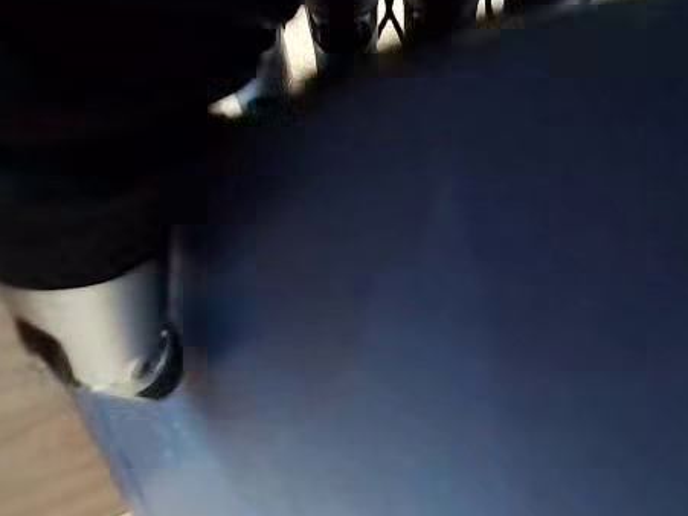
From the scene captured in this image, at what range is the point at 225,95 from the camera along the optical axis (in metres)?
0.06

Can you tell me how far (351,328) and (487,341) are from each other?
2.2 centimetres

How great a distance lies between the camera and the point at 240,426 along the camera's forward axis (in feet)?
0.35

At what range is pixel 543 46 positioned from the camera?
0.05 m

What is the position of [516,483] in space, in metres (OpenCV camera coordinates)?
(0.024, 0.032, 0.067)

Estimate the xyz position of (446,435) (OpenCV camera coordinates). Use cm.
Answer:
(1.5, 2.7, 7.2)

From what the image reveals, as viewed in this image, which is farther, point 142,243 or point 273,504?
point 273,504

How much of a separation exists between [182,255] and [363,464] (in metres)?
0.05

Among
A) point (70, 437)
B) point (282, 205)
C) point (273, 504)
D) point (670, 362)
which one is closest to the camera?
point (670, 362)

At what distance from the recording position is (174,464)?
0.14 metres

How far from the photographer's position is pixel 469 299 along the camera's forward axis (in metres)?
0.06

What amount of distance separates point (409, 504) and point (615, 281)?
0.172 feet

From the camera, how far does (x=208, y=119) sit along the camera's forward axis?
0.07 meters

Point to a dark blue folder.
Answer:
[522,325]

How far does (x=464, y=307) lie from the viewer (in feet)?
0.21

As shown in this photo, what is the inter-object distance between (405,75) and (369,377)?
46 mm

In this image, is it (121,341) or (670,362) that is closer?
(670,362)

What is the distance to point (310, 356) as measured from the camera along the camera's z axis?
8.5 cm
